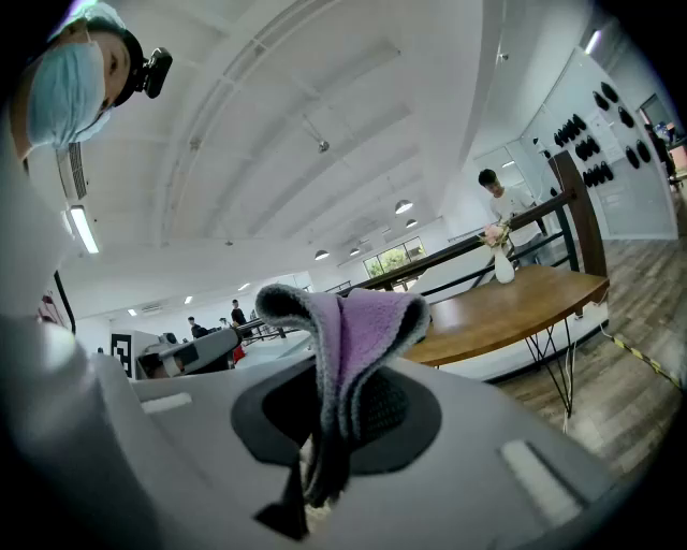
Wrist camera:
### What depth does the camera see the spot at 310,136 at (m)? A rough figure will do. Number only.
2.9

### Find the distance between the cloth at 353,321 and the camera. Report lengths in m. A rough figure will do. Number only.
0.1

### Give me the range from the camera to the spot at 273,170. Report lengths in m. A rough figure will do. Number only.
3.4

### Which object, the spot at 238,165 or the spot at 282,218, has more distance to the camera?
spot at 282,218

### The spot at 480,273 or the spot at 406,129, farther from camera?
spot at 406,129

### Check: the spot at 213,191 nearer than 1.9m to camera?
no

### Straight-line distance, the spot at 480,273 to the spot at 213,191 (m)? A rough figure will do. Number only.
5.1

